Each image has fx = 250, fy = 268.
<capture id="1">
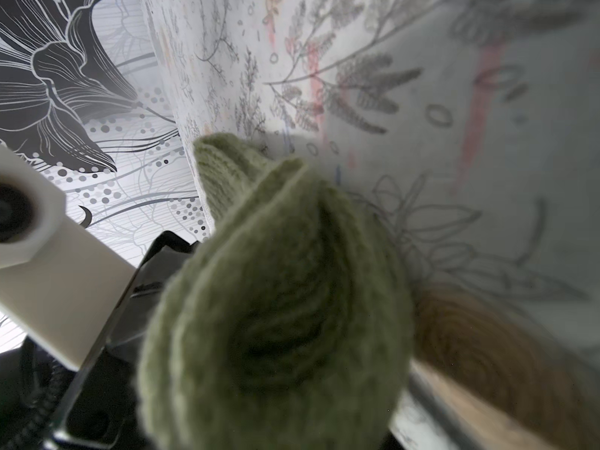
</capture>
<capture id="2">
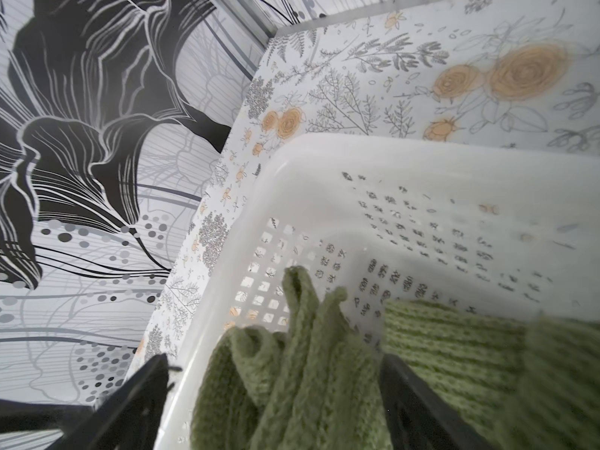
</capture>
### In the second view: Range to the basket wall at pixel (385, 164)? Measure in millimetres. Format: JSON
{"result_mm": 117}

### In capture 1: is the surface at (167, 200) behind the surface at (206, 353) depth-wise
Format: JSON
{"result": true}

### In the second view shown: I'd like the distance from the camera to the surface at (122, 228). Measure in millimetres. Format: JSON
{"result_mm": 405}

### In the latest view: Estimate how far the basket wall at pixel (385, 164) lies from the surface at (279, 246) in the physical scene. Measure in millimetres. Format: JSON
{"result_mm": 91}

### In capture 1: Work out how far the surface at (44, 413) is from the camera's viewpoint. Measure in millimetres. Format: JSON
{"result_mm": 117}

